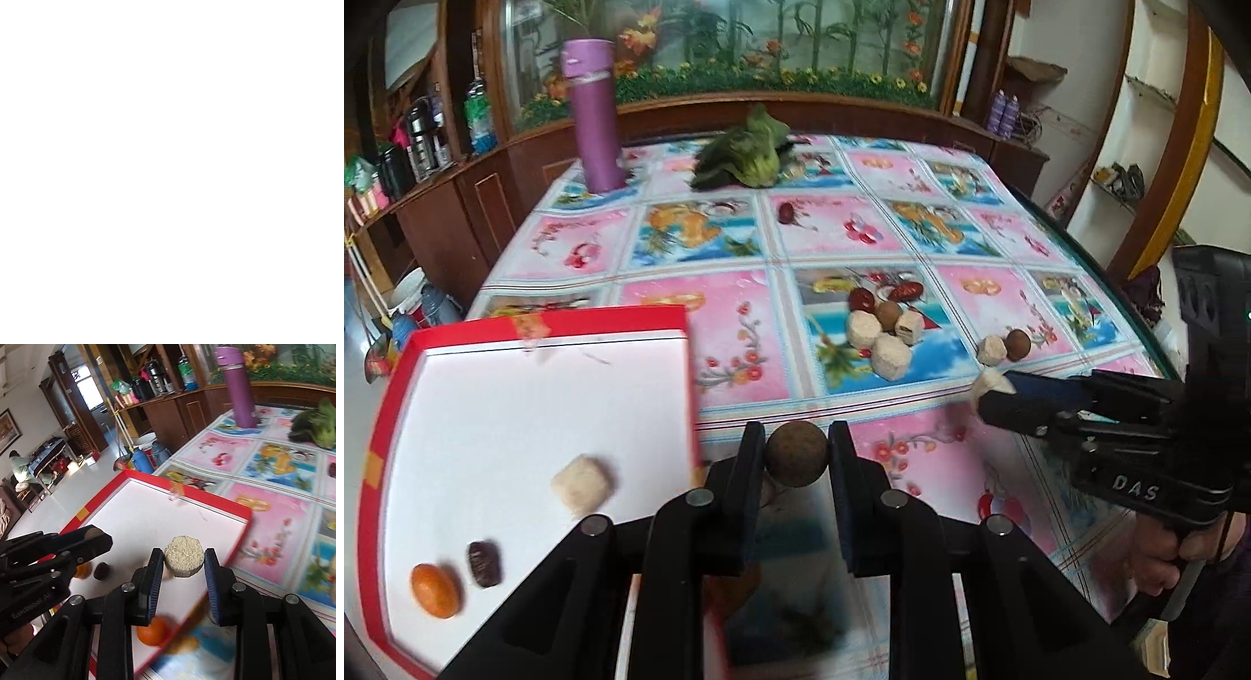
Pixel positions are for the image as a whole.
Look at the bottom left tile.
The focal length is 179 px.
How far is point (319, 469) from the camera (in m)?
0.236
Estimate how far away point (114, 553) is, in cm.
23.7
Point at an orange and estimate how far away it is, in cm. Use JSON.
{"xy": [154, 631], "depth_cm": 12.9}
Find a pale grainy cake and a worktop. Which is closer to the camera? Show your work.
Pale grainy cake: at (184, 556), depth ≈ 11.7 cm
Worktop: at (272, 543), depth ≈ 18.8 cm
Compare the depths: 11.7 < 18.8
Closer: pale grainy cake
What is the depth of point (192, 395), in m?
1.205
